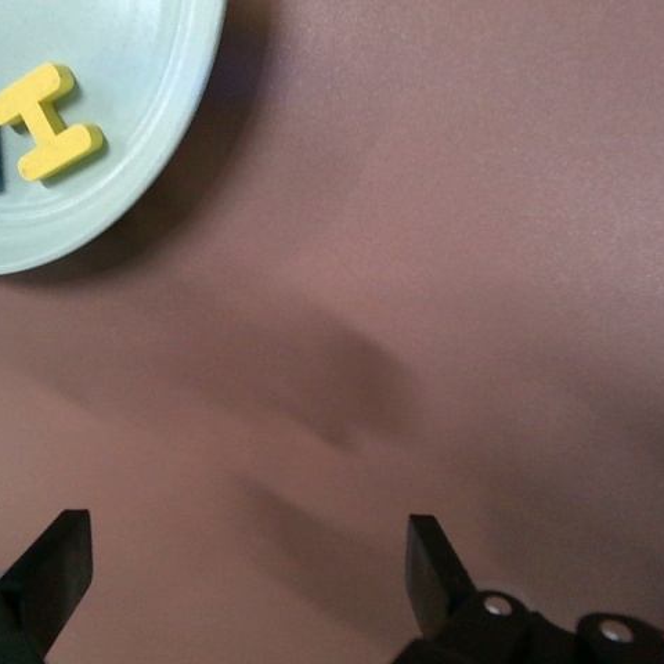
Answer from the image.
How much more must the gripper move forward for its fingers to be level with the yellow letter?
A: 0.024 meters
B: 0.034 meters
A
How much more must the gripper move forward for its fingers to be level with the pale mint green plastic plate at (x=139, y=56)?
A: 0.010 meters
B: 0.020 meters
B
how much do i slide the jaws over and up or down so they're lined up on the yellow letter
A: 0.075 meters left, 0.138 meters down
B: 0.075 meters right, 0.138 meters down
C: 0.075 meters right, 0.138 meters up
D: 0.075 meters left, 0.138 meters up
D
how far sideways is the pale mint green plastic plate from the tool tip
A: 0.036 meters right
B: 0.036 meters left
B
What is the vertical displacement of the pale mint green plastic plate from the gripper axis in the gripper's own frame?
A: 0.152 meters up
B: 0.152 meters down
A
